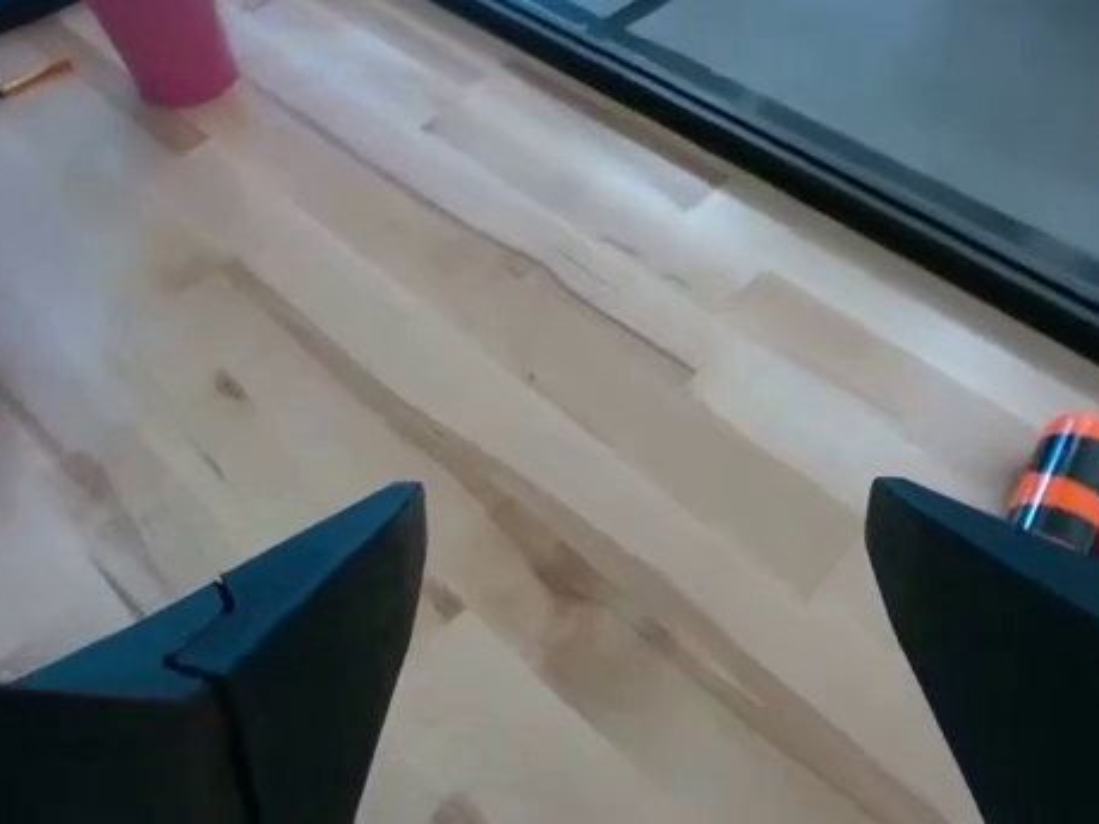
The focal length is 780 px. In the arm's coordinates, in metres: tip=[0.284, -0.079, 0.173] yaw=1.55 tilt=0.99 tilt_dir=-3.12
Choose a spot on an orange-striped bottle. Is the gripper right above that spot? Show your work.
Orange-striped bottle: at (1071, 480)
Spot straight below the gripper: (656, 769)
Offset right in the picture ≈ 0.159 m
Offset up in the picture ≈ 0.093 m
Picture right, in the arm's axes = (cos(yaw), sin(yaw)) = (cos(1.55), sin(1.55)) = (0.021, 1.000)
Picture up, in the arm's axes = (-sin(yaw), cos(yaw)) = (-1.000, 0.021)
Move = offset right · picture right + offset up · picture up = 0.159 · (0.021, 1.000) + 0.093 · (-1.000, 0.021) = (-0.090, 0.161) m
Goal = tip + move = (0.284, -0.079) + (-0.090, 0.161) = (0.194, 0.082) m
Length of the move = √((-0.090)² + 0.161²) = 0.184 m
Lined up (within 0.02 m)? 0.184 ≥ 0.02, so no
